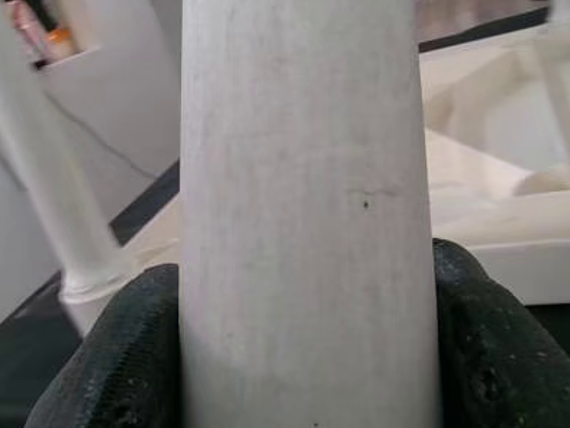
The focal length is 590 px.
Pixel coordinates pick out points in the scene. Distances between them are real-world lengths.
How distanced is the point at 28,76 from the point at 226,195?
0.339 metres

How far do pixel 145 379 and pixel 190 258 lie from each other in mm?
16

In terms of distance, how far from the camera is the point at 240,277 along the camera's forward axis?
0.068 m

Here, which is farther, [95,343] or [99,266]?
[99,266]

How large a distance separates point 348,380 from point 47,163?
34.4 cm

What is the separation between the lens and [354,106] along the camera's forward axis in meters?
0.068

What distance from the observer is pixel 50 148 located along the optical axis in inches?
14.54

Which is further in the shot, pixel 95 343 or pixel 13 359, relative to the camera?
pixel 13 359

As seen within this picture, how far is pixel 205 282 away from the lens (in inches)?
2.77

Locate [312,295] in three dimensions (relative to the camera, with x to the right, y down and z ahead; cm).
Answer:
(0.3, 0.9, 6.6)

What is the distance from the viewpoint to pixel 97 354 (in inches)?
2.60

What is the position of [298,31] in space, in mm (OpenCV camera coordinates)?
(1, -21, 69)

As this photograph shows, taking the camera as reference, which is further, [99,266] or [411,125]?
[99,266]

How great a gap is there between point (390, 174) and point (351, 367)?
0.073ft

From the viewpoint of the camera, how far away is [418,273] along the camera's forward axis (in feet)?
0.232

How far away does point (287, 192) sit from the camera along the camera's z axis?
0.067 metres

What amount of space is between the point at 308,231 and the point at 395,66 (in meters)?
0.023

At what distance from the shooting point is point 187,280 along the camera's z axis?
2.88 inches

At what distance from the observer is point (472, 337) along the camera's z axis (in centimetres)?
6.8

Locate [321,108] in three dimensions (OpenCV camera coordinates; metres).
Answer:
(0.004, -0.012, 0.068)

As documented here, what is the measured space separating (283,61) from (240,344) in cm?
3.3
